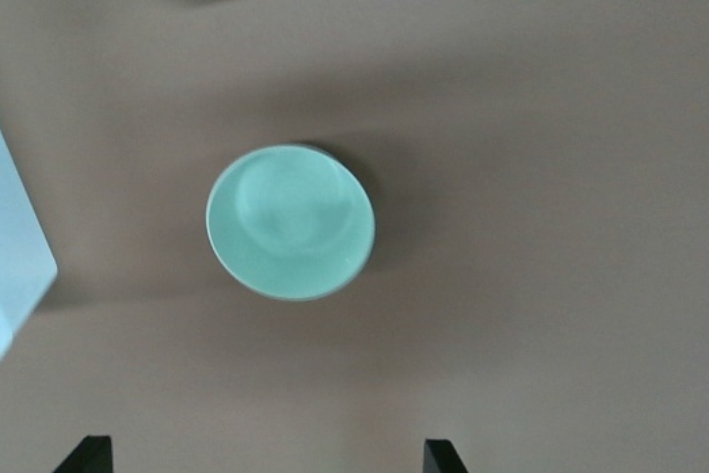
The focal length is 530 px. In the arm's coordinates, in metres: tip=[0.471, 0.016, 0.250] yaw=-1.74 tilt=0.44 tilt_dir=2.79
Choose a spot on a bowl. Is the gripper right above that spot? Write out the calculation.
Bowl: pixel (289, 212)
Going straight down, the gripper lands at: (318, 159)
Offset right in the picture ≈ -0.024 m
Offset up in the picture ≈ -0.046 m
Picture right, in the arm's axes = (cos(yaw), sin(yaw)) = (cos(-1.74), sin(-1.74)) = (-0.168, -0.986)
Picture up, in the arm's axes = (-sin(yaw), cos(yaw)) = (0.986, -0.168)
Move = offset right · picture right + offset up · picture up = -0.024 · (-0.168, -0.986) + (-0.046) · (0.986, -0.168) = (-0.041, 0.031) m
New position = tip + move = (0.471, 0.016) + (-0.041, 0.031) = (0.430, 0.047) m
Distance to move = √((-0.041)² + 0.031²) = 0.051 m
Lined up (within 0.02 m)? 0.051 ≥ 0.02, so no
